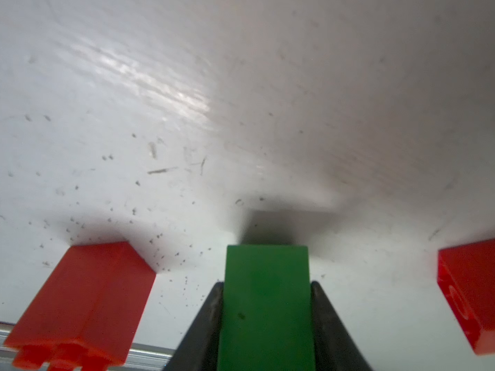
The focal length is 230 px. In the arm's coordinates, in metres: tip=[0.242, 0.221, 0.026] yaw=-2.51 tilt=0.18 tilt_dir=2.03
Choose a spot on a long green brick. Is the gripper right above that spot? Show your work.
Long green brick: at (267, 321)
Going straight down, the gripper lands at: (268, 293)
Error right in the image ≈ 0.000 m
Error up in the image ≈ 0.008 m (as if seen from straight overhead; perspective puts the point's pixel below the landing spot)
Image right, in the arm's axes = (cos(yaw), sin(yaw)) = (cos(-2.51), sin(-2.51)) = (-0.807, -0.590)
Image up, in the arm's axes = (-sin(yaw), cos(yaw)) = (0.590, -0.807)
Move = error right * image right + error up * image up = 0.000 * (-0.807, -0.590) + 0.008 * (0.590, -0.807) = (0.005, -0.006) m
New position = tip + move = (0.242, 0.221) + (0.005, -0.006) = (0.247, 0.215) m
Distance to move = sqrt(0.005^2 + (-0.006)^2) = 0.008 m
Lined up (within 0.02 m)? 0.008 < 0.02, so yes
